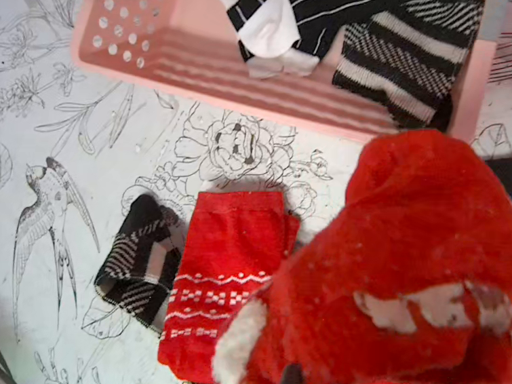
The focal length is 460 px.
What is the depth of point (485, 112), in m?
0.32
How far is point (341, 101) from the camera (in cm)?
35.1
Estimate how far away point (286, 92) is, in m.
0.37
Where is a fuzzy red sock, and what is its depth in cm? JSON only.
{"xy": [243, 229], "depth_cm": 33.1}
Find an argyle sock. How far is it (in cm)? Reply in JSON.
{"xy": [139, 269], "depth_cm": 32.4}
